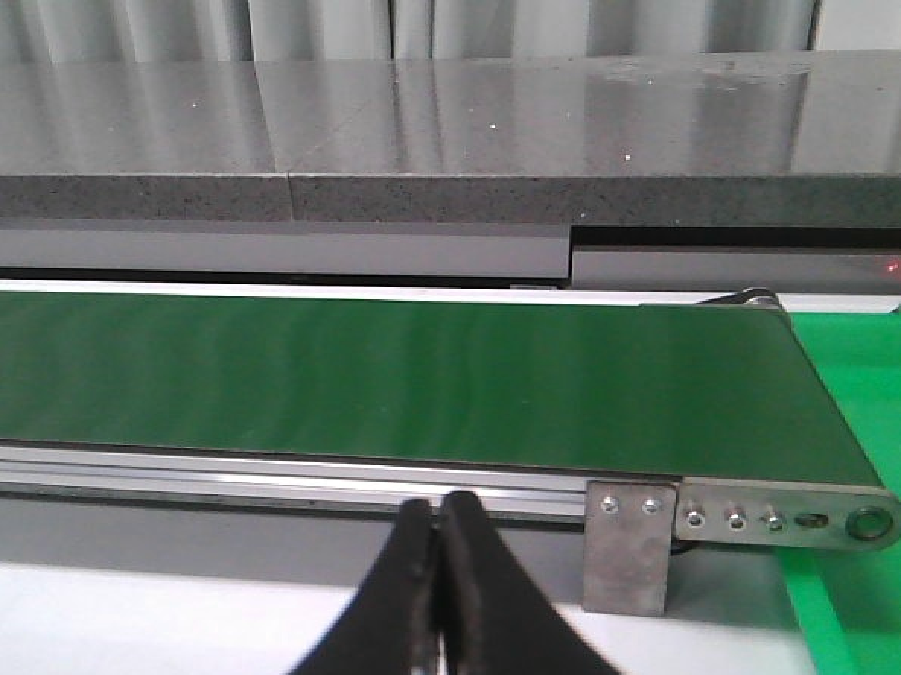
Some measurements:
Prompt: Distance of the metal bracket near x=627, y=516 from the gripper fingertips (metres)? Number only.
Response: 0.191

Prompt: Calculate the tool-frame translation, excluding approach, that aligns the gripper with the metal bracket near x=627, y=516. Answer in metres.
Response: right by 0.071 / down by 0.092

